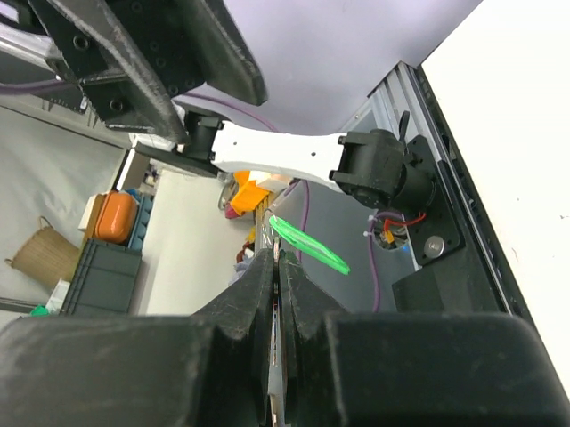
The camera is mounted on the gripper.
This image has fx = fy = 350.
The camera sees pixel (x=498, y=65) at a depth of 0.456 m.
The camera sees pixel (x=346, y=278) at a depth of 0.601 m.
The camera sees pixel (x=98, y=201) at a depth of 2.380 m.
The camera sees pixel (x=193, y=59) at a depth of 0.183 m.
